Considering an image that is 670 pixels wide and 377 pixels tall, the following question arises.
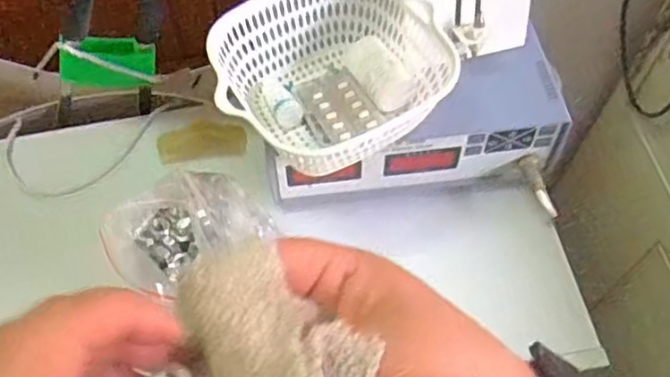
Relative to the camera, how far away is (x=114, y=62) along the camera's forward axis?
0.627 meters

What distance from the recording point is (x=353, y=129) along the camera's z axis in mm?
561

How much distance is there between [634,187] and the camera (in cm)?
91.2

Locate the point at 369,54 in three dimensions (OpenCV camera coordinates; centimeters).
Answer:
(3.0, -11.8, 59.3)

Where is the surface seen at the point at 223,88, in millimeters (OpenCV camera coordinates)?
(-86, -76, 504)

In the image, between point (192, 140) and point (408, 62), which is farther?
point (192, 140)

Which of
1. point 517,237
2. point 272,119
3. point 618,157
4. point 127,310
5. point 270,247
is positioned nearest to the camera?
point 127,310

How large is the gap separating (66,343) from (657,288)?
0.870m

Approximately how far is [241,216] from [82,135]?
260mm

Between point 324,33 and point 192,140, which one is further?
point 192,140

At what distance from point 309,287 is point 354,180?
1.199 feet

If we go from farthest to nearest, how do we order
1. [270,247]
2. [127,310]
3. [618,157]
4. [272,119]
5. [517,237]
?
[618,157] → [517,237] → [272,119] → [270,247] → [127,310]

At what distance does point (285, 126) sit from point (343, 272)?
326 millimetres

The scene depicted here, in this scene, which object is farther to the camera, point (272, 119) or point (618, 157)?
point (618, 157)

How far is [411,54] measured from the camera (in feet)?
1.887

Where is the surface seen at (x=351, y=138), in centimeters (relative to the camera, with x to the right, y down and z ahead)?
(1.3, -4.1, 55.7)

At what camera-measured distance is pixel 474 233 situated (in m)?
0.659

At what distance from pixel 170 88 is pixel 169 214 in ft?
0.745

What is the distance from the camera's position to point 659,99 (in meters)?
0.836

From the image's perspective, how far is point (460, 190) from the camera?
0.646 meters

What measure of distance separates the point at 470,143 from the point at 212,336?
1.414 ft

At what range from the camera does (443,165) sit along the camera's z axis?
616 millimetres

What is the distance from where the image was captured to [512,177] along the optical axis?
2.073ft
